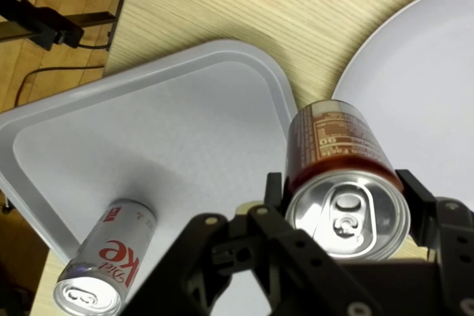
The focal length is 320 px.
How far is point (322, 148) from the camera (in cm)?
15.0
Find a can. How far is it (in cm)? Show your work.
Location: (95, 279)
Opposite edges: (80, 245), (136, 274)
Size in pixels = sqrt((136 - 80)^2 + (274 - 245)^2) = 63 px
Physical size: about 5.5 cm
Depth = focal length * physical size / size in pixels = 320 * 5.5 / 63 = 27.9 cm
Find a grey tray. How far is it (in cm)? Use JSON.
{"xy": [162, 136], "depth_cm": 31.8}
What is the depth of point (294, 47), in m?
0.288
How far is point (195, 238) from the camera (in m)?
0.106
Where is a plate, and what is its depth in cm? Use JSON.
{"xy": [449, 79], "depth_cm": 30.3}
